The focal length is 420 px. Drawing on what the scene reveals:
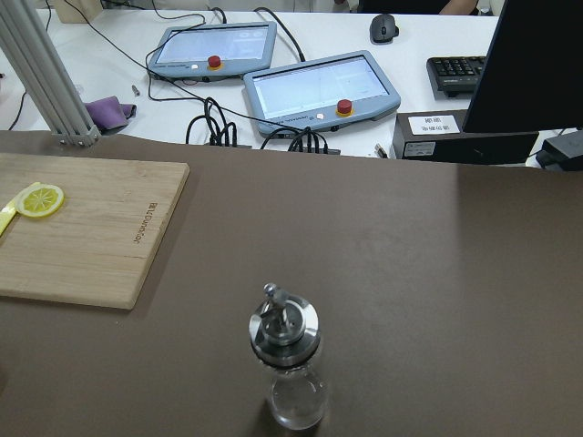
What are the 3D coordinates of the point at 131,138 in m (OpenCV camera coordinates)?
(-0.267, -0.130, 0.697)

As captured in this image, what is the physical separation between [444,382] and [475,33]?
0.930 m

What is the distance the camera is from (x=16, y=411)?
439mm

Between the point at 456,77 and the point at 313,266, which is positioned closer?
the point at 313,266

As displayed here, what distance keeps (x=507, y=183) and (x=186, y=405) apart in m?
0.506

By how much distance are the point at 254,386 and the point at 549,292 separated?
0.353 metres

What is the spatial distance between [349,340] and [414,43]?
0.837m

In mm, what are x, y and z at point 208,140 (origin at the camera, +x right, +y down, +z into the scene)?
(-170, -154, 848)

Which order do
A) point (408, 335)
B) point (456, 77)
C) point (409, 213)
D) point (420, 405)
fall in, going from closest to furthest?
point (420, 405) → point (408, 335) → point (409, 213) → point (456, 77)

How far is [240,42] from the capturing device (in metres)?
1.039

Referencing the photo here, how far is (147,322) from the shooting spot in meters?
0.495

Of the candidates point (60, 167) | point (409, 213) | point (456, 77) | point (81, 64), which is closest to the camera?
point (409, 213)

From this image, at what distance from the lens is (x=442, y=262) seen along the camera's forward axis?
521 millimetres

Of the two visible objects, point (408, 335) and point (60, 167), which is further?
point (60, 167)

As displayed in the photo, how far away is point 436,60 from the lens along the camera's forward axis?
0.940 metres

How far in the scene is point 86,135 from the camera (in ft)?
2.238

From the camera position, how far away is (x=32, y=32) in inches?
21.68

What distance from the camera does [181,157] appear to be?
2.199 feet

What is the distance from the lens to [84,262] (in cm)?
53.5

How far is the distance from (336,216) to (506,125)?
11.43 inches

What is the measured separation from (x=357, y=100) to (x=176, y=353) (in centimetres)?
60.7

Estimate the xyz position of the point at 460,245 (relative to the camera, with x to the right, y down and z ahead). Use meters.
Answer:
(0.213, 0.036, 0.536)
